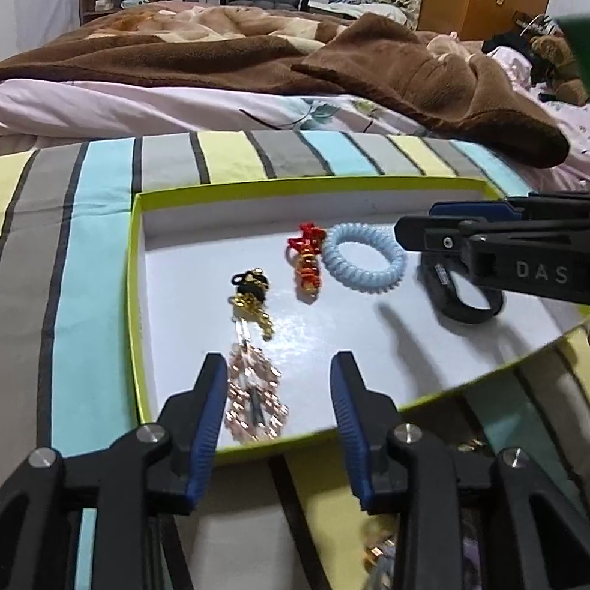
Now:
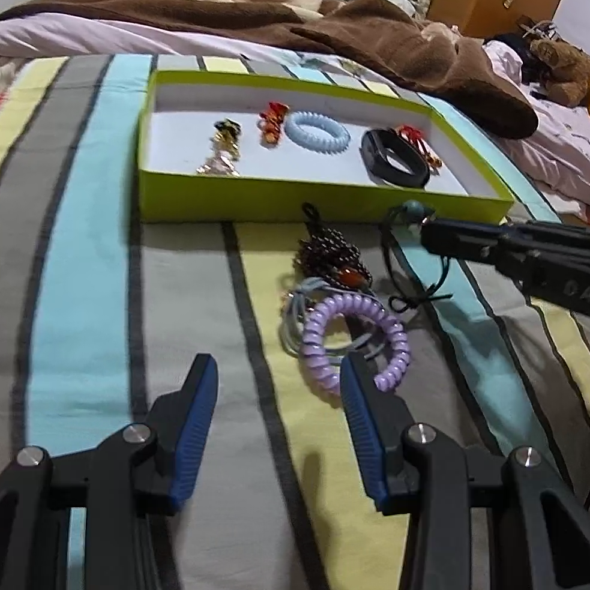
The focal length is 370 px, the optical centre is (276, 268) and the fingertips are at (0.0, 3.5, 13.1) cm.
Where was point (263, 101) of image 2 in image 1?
[290, 217]
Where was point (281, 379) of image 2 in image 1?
out of view
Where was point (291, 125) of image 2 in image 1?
[331, 251]
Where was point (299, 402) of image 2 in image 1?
out of view
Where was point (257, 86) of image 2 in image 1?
[278, 195]
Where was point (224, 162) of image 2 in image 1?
[254, 350]
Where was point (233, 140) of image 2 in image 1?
[260, 306]
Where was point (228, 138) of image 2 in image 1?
[255, 305]
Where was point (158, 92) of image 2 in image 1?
[145, 222]
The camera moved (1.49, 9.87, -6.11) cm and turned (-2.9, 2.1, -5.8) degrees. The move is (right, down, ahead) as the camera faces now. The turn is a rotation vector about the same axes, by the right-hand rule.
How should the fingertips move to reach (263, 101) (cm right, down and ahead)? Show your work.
Same point in image 1: (290, 217)
Lens distortion: too large to triangulate
Depth by eye ~ 30.0 cm
Right of the camera ~ -1.1 cm
Down from the camera ~ -14.6 cm
Offset = (right, down, depth) - fingertips = (-1.1, -14.6, 30.0) - (0.0, 3.5, 13.1) = (-1.1, -18.1, 16.9) cm
Between the fingers? no
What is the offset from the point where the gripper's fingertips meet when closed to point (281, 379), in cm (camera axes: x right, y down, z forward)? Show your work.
Same point in image 1: out of view, so can't triangulate
Depth by eye ~ 15.2 cm
Right of the camera = (x - centre x) * depth / focal length = (281 - 276) * 15.2 / 370 = 0.2 cm
Down from the camera = (y - centre y) * depth / focal length = (379 - 268) * 15.2 / 370 = 4.6 cm
Offset = (right, down, depth) - fingertips = (0.2, 4.6, 15.2) - (0.0, 3.5, 13.1) = (0.2, 1.1, 2.1) cm
Between the fingers? no
